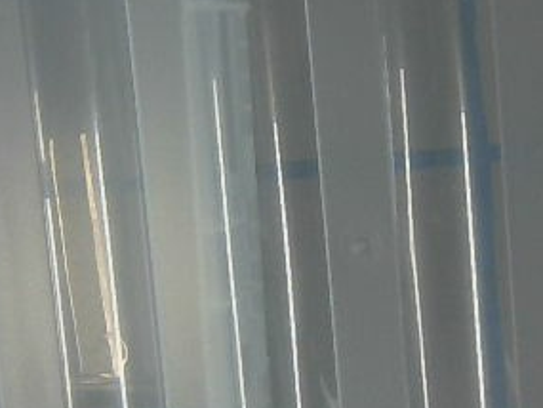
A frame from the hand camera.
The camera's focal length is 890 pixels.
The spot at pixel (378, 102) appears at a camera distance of 19 inches.
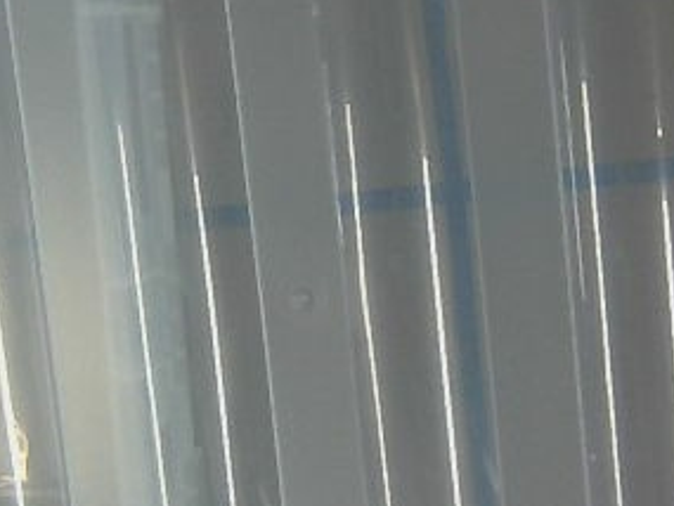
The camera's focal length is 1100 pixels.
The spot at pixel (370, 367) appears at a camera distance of 20 inches.
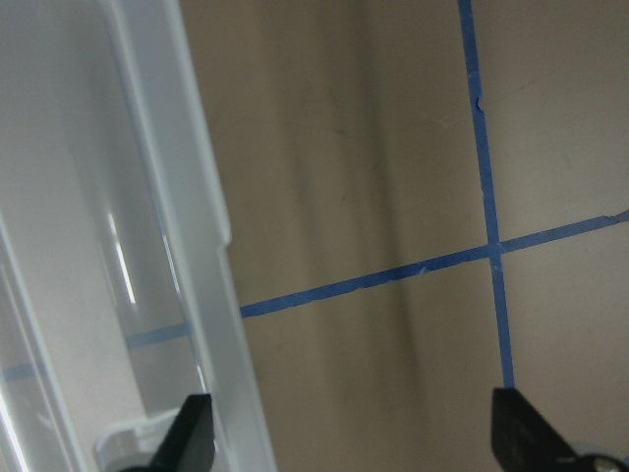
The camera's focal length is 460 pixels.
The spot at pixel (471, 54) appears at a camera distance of 13 inches.
